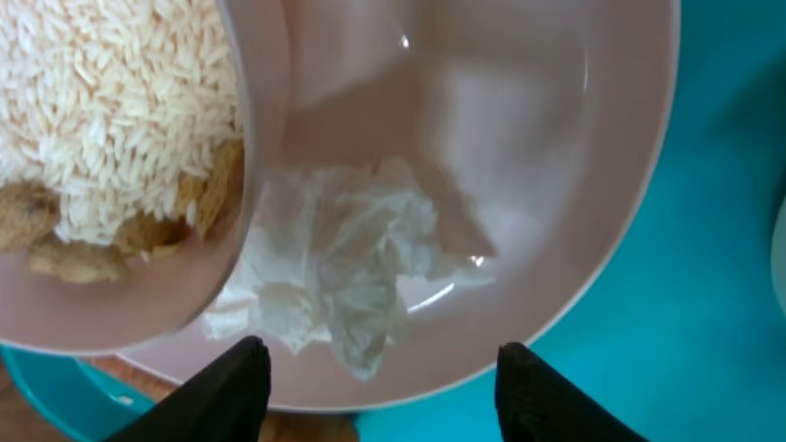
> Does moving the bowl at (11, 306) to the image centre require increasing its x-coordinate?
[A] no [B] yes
[B] yes
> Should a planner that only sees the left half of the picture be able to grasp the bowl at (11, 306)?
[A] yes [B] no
[A] yes
